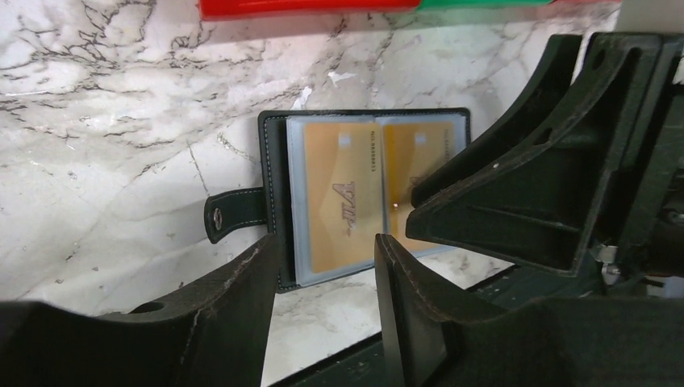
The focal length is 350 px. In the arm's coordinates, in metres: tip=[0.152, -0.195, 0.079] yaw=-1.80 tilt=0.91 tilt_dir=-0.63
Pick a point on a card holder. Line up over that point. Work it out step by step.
Card holder: at (252, 205)
Spot straight below the gripper: (289, 226)
Gap right in the picture ≈ -0.017 m
Gap up in the picture ≈ 0.011 m
Picture right, in the arm's axes = (cos(yaw), sin(yaw)) = (cos(-1.80), sin(-1.80)) = (-0.227, -0.974)
Picture up, in the arm's axes = (-sin(yaw), cos(yaw)) = (0.974, -0.227)
Move = gap right · picture right + gap up · picture up = -0.017 · (-0.227, -0.974) + 0.011 · (0.974, -0.227) = (0.015, 0.014) m
Target = tip + move = (0.152, -0.195) + (0.015, 0.014) = (0.167, -0.181) m
Length of the move = √(0.015² + 0.014²) = 0.021 m
Lined up to begin with (within 0.02 m)? 0.021 ≥ 0.02, so no
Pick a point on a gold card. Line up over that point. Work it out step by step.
Gold card: at (343, 149)
Spot straight below the gripper: (289, 226)
Gap right in the picture ≈ 0.032 m
Gap up in the picture ≈ 0.043 m
Picture right, in the arm's axes = (cos(yaw), sin(yaw)) = (cos(-1.80), sin(-1.80)) = (-0.227, -0.974)
Picture up, in the arm's axes = (-sin(yaw), cos(yaw)) = (0.974, -0.227)
Move = gap right · picture right + gap up · picture up = 0.032 · (-0.227, -0.974) + 0.043 · (0.974, -0.227) = (0.035, -0.041) m
Target = tip + move = (0.152, -0.195) + (0.035, -0.041) = (0.187, -0.236) m
Length of the move = √(0.035² + (-0.041)²) = 0.054 m
Lined up to begin with (within 0.02 m)? 0.054 ≥ 0.02, so no
